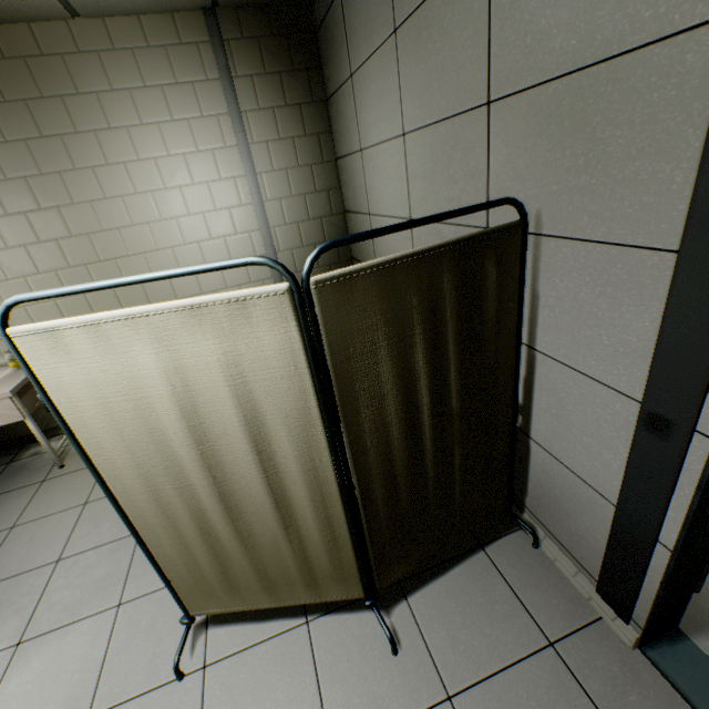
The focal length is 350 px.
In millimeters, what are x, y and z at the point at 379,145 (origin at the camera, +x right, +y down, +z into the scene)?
(176, -1477, 2508)

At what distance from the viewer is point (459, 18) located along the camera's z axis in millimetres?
1462

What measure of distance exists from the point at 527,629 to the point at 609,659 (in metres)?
0.31

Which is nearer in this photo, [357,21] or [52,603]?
[52,603]

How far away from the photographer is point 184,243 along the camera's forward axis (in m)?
3.43

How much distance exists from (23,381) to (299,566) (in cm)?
300

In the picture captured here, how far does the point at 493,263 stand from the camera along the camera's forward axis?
1.31 meters

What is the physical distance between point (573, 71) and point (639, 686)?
222cm

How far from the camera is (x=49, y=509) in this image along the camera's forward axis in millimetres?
2783

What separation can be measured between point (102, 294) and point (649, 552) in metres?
4.27

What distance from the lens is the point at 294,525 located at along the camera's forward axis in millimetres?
1460

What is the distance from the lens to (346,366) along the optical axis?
118 cm

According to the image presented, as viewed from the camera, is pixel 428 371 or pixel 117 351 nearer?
pixel 117 351

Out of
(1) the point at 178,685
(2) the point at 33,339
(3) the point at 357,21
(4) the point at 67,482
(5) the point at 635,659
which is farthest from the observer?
(4) the point at 67,482

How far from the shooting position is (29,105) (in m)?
2.75

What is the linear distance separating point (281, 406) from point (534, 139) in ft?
4.28

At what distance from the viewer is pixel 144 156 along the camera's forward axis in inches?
122

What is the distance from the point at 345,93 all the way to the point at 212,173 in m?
1.38

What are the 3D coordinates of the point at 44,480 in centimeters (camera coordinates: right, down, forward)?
(-272, 110, 311)

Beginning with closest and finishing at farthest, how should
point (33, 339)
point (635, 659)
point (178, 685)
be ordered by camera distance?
point (33, 339) → point (635, 659) → point (178, 685)

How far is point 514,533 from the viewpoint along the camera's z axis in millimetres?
2014

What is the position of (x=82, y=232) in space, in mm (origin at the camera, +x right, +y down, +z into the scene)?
(-2424, -1091, 3160)

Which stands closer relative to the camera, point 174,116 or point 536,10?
point 536,10
